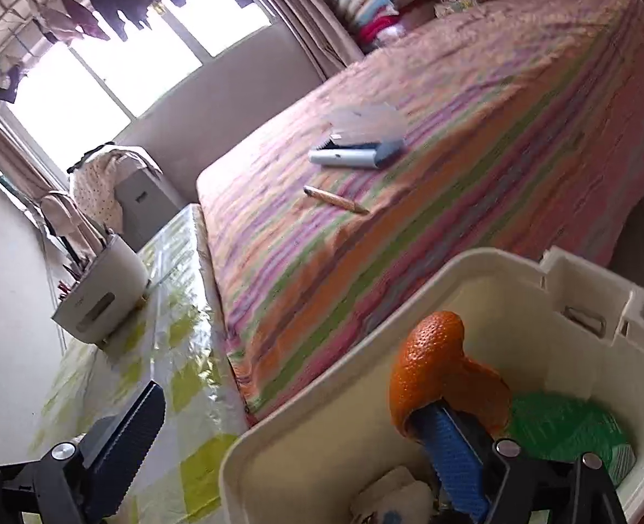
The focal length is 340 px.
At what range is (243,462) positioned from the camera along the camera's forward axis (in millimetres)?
171

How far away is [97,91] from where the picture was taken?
2012 millimetres

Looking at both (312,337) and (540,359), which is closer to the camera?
(540,359)

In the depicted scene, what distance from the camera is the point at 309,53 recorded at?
2453 millimetres

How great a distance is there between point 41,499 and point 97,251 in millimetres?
1915

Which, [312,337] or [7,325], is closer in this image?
[312,337]

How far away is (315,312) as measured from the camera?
0.935ft

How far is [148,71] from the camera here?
84.84 inches

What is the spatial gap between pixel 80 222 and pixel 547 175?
75.40 inches

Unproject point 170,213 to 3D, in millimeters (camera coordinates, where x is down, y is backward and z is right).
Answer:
(-336, -2043, -989)

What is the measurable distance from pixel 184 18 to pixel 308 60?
114.2cm

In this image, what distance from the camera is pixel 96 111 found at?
2.06 m

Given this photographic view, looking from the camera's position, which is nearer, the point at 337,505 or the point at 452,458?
the point at 452,458

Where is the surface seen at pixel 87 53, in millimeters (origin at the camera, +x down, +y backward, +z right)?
(-1782, -1846, -1833)

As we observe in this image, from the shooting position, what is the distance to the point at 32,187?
1.27m

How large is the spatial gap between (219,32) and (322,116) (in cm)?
233.4

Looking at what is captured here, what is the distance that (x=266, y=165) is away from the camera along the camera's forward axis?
72.6 cm
